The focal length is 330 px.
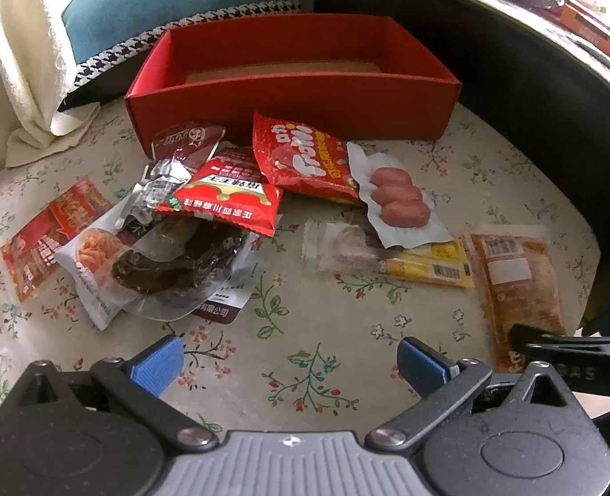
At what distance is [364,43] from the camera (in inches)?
14.45

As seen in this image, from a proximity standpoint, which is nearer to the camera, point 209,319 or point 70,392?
point 70,392

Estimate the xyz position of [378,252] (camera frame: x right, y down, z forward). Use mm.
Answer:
(50, 3, 221)

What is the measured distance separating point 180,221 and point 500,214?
0.259m

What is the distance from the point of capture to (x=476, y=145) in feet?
1.009

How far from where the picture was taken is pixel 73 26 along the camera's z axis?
24.0cm

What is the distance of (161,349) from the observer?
109 millimetres

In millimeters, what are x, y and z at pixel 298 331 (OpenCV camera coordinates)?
(-4, 50, 196)

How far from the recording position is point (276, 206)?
0.615 ft

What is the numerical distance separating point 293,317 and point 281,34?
13.36 inches

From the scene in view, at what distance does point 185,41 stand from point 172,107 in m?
0.176

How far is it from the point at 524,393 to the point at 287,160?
20.4 cm

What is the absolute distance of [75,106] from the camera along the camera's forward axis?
1.032 feet

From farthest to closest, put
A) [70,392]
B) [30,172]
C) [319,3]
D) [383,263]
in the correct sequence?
[319,3] > [30,172] > [383,263] > [70,392]

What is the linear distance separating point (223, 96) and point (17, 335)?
0.804ft

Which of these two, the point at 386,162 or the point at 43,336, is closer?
the point at 43,336

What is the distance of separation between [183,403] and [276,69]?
1.215 ft

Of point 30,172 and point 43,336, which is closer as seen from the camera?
point 43,336

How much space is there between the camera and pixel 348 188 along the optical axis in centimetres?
23.2

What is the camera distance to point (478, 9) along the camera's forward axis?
0.799 ft

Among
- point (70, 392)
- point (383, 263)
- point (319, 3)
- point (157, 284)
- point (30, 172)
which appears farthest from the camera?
point (319, 3)

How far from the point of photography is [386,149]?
0.950ft

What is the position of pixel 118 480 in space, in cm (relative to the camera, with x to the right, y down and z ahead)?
(-3.2, 4.0, 4.0)
